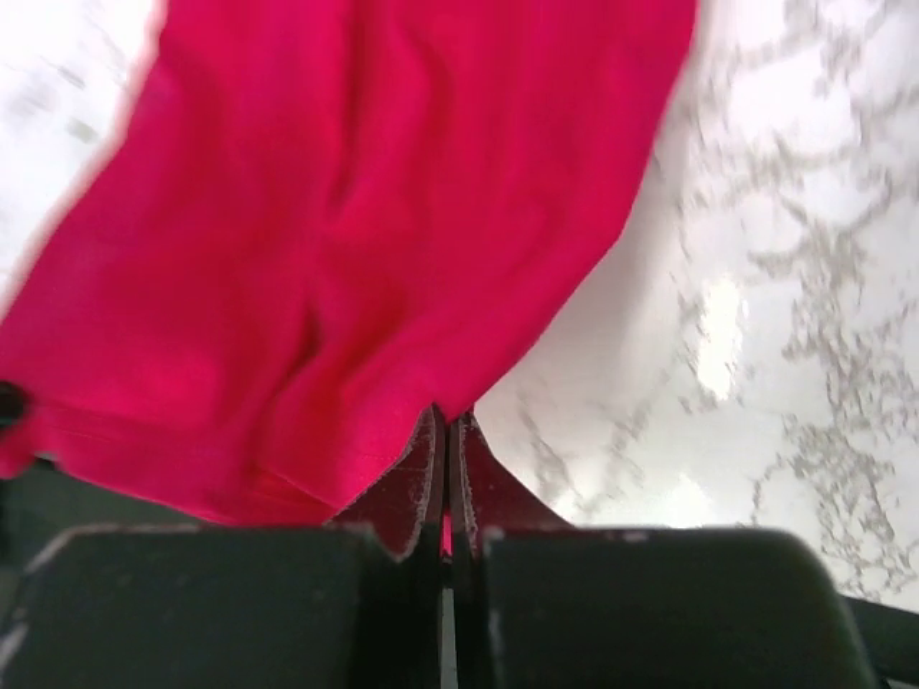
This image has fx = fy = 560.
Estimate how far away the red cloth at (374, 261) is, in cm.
19.5
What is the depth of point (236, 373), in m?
0.204
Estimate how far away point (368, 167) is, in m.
0.205
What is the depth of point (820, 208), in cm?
18.0
